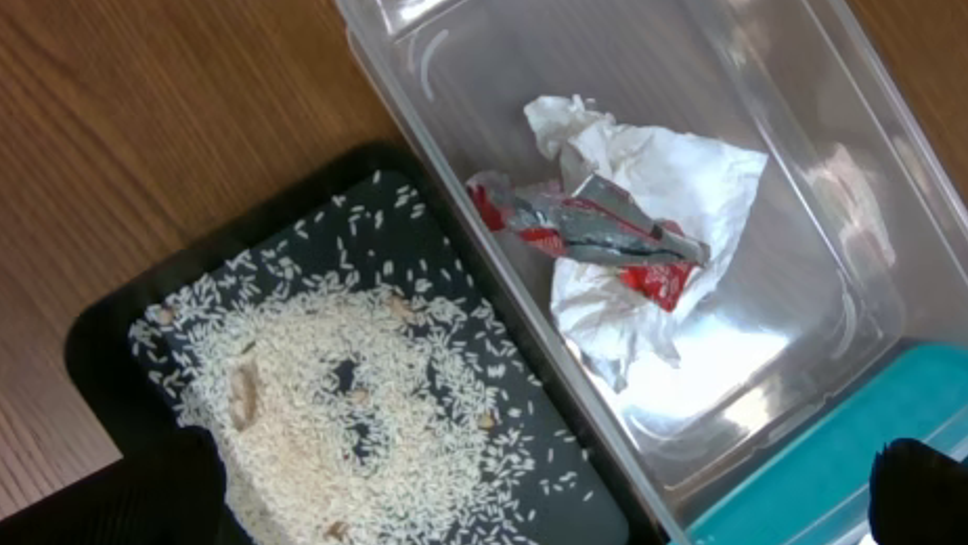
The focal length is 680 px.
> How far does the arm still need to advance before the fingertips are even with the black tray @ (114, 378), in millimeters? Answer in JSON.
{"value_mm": 200}
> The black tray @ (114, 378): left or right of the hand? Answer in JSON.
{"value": "left"}
